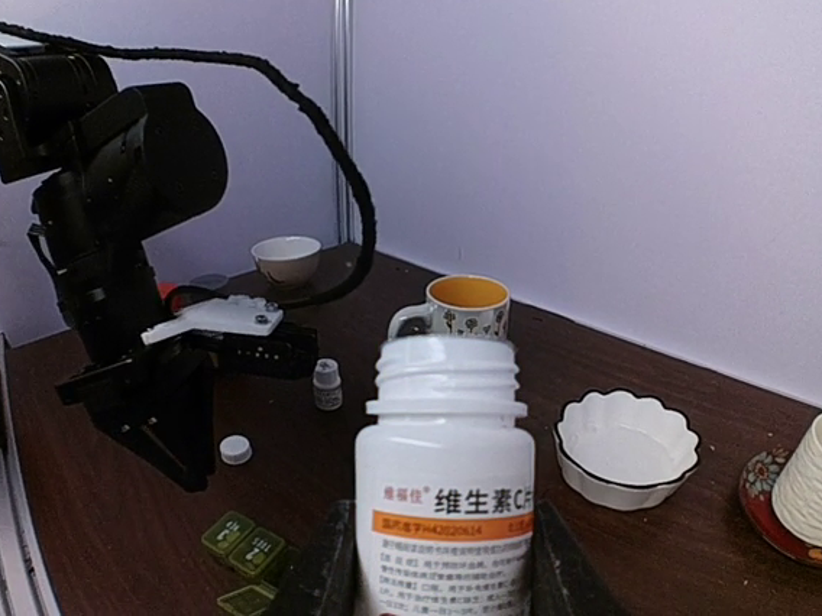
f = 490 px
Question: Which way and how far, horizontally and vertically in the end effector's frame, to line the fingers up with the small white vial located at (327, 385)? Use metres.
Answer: Left 0.118 m, down 0.222 m.

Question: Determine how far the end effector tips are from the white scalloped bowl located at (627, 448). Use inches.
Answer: 15.9 in.

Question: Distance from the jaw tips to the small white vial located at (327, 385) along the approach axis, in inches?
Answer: 13.2 in.

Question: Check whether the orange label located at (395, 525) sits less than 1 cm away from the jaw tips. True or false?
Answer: False.

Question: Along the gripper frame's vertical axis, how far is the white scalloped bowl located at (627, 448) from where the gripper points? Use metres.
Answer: Down 0.249 m.

